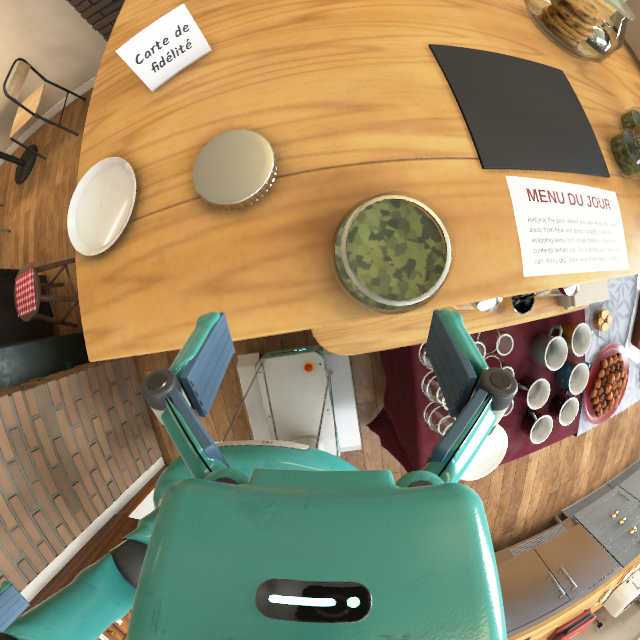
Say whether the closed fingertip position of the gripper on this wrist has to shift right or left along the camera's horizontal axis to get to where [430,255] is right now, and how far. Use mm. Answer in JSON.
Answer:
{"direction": "right", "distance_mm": 77}

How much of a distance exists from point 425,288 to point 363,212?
0.233 ft

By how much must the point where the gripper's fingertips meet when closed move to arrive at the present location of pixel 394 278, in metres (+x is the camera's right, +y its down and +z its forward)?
(0.049, -0.035, 0.065)

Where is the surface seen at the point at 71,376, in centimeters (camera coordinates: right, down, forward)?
(-111.4, 25.3, 94.8)

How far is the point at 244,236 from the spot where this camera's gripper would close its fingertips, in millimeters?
141

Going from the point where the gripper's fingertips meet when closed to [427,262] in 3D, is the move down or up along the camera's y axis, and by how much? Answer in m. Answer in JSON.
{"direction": "up", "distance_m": 0.047}

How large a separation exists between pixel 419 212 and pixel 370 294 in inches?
3.02

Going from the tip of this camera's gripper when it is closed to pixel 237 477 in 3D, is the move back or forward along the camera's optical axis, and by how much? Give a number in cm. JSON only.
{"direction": "back", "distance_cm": 7.2}

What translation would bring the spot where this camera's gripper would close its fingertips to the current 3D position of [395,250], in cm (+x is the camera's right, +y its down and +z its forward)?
(5.0, -5.5, 6.3)

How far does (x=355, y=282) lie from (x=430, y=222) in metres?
0.078

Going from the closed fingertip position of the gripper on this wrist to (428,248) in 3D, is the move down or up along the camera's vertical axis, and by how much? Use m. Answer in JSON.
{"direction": "up", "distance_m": 0.057}

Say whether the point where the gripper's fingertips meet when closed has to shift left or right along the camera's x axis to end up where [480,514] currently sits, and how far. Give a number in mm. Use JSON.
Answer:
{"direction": "right", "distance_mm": 28}

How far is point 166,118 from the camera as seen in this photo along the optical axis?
0.744 feet

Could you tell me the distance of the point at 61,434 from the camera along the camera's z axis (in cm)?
81.0

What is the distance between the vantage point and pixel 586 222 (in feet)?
0.701

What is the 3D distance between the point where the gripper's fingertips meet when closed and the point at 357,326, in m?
0.445

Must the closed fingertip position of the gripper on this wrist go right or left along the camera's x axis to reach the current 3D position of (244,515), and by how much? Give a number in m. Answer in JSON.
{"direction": "left", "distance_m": 0.018}

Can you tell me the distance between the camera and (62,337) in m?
1.204

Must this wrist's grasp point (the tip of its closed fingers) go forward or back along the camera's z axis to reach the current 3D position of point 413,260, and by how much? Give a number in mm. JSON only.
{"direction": "forward", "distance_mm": 63}

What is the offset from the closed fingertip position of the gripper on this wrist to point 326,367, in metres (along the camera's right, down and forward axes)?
(0.023, 0.194, 1.070)
